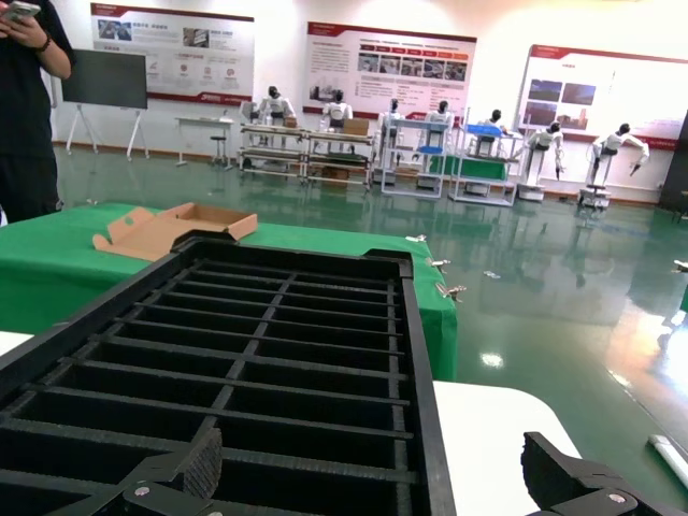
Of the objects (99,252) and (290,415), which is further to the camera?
(99,252)

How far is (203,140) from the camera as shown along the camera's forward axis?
24.862 feet

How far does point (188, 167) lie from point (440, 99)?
4.676 m

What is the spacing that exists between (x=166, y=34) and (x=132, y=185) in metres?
3.654

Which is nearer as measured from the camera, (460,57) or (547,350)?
(547,350)

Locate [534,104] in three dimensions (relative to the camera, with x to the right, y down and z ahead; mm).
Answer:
(3494, -2895, 7756)

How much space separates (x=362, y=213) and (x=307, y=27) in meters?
4.245

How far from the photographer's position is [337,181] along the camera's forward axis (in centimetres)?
684.1

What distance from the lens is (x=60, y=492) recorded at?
238mm

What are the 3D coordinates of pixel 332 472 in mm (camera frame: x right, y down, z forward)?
(-9, 132, 262)

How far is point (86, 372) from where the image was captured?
354mm

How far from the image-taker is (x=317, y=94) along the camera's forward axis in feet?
25.265

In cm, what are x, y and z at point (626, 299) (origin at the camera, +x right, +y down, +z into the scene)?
(223.0, 30.7, 332.6)

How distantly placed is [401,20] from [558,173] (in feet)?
13.180

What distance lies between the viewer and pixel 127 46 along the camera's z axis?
7409mm

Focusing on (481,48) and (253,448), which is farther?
(481,48)

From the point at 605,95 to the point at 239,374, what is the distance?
30.873ft

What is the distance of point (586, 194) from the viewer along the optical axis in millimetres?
7704

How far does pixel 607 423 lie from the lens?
1.818 m

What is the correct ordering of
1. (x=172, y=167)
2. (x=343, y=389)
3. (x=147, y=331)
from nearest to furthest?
(x=343, y=389) → (x=147, y=331) → (x=172, y=167)

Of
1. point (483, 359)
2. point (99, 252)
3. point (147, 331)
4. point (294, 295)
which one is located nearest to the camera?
point (147, 331)

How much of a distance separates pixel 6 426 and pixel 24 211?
1.642 metres

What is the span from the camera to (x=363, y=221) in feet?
15.676
